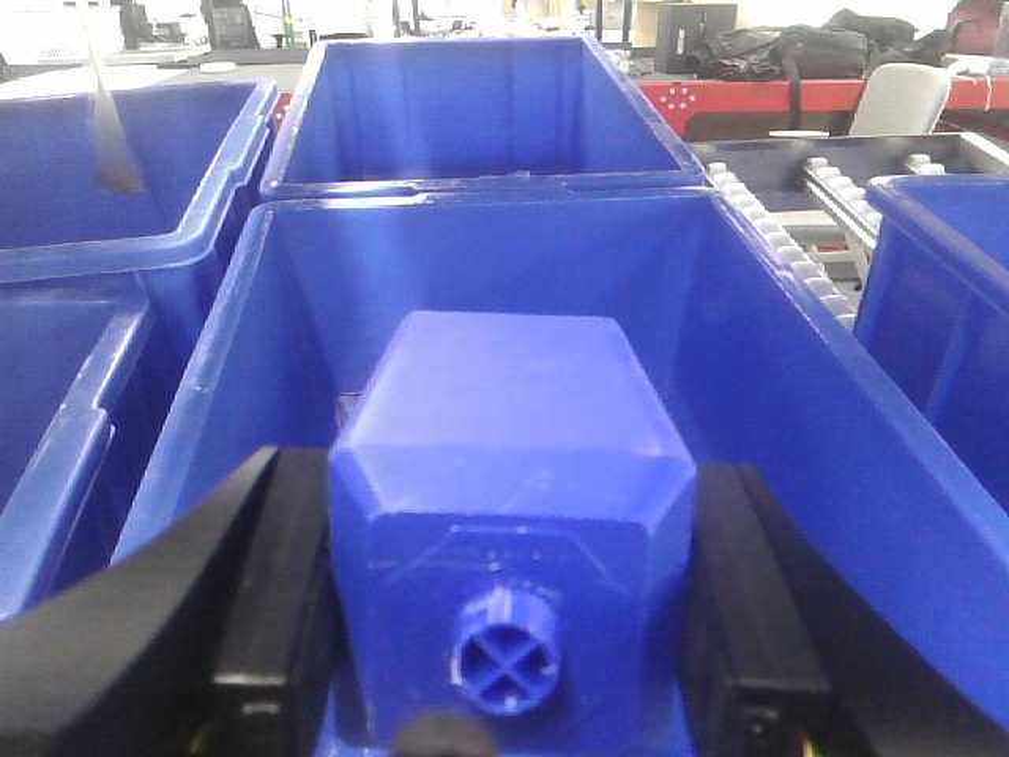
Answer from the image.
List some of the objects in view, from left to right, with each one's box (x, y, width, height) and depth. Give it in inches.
white roller rail: [806, 158, 77, 93], 39.1 in
white plastic chair: [848, 63, 104, 73], 86.6 in
large blue bin: [854, 177, 155, 331], 20.9 in
white roller rail: [905, 153, 41, 22], 42.4 in

